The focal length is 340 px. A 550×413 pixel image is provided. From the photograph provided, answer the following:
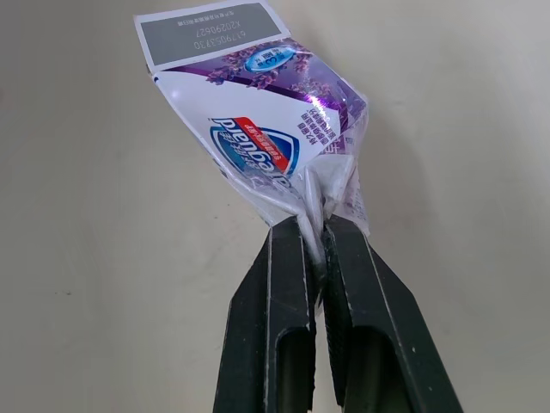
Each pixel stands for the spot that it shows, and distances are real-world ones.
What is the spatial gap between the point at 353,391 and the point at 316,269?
0.026 metres

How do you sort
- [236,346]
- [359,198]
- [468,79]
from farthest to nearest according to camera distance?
[468,79]
[359,198]
[236,346]

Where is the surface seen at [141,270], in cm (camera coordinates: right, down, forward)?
(-5.7, 2.7, 14.2)

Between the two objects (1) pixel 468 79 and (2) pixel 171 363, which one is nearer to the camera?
(2) pixel 171 363

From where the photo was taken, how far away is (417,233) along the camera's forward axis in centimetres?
15.9

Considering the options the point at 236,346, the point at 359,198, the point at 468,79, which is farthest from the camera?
the point at 468,79

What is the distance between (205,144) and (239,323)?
0.263 feet

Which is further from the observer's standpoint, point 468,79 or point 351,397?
point 468,79

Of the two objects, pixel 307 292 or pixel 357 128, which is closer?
pixel 307 292

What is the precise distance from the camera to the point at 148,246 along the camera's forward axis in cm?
14.6

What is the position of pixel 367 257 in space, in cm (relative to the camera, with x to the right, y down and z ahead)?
(1.9, 1.1, 7.1)

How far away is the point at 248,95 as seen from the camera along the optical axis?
0.434ft

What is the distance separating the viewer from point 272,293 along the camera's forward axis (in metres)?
0.065

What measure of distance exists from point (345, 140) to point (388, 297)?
0.072 metres

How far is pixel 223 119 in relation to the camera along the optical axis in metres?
0.129

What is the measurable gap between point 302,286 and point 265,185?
0.052m

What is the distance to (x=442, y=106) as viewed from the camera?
184mm

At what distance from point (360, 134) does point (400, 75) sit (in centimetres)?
8.3

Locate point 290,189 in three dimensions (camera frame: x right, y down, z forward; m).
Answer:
(0.005, -0.006, 0.108)

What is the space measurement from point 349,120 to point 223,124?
0.048 m

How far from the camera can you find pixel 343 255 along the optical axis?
0.232 feet

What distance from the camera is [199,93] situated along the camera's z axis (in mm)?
132

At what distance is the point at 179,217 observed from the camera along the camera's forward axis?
0.150 m
